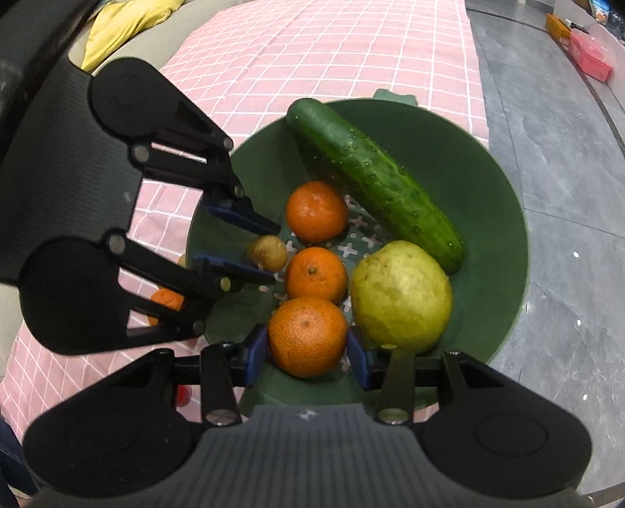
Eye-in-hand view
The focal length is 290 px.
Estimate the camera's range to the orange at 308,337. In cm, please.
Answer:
13.7
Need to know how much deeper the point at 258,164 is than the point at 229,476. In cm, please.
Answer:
16.1
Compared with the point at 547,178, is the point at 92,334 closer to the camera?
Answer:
yes
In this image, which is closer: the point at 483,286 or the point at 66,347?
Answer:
point at 66,347
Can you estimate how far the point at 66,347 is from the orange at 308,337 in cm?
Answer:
10.5
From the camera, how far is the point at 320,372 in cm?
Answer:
14.0
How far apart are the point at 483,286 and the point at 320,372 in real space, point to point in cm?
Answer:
10.8
